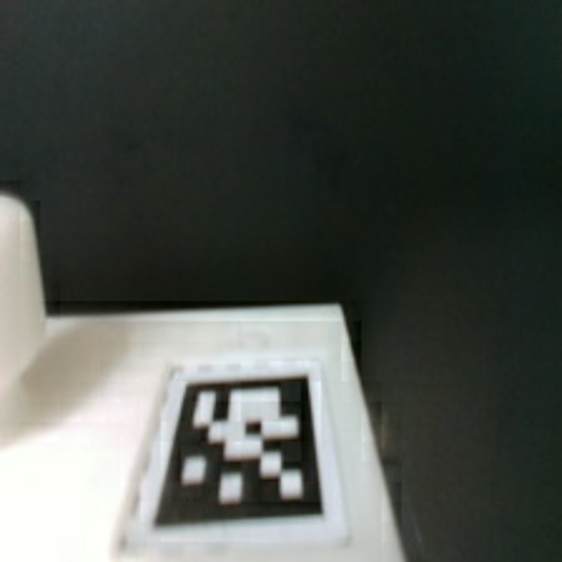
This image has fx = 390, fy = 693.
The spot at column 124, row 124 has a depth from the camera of 0.085 metres.
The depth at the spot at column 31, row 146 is 0.085 metres.
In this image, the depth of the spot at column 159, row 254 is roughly 0.090 metres.
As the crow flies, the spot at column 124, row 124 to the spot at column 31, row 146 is 0.020 metres.
